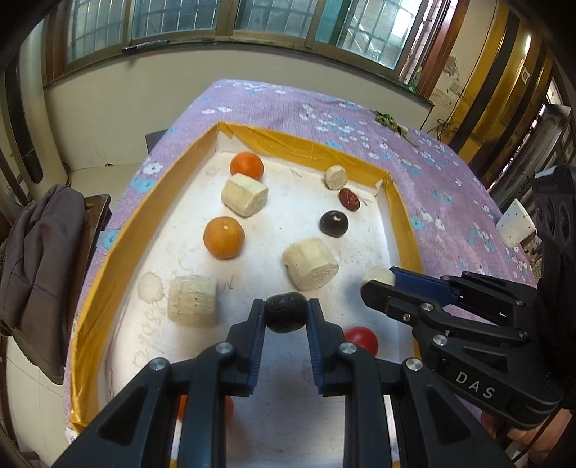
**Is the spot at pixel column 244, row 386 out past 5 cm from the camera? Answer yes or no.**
Yes

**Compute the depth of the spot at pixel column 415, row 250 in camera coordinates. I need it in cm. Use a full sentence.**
From where the picture was taken, the spot at pixel column 415, row 250 is about 18.0 cm away.

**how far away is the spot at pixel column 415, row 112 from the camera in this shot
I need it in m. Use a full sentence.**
From where the picture was taken, the spot at pixel column 415, row 112 is about 1.089 m away.

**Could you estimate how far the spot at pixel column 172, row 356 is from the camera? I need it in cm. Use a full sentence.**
From the viewpoint of this photo, the spot at pixel column 172, row 356 is 11.8 cm away.

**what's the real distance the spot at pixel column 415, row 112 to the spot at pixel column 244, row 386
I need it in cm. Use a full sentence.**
From the spot at pixel column 415, row 112 to the spot at pixel column 244, row 386 it is 166.5 cm.

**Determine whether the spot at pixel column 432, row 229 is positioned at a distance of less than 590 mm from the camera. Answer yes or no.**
Yes

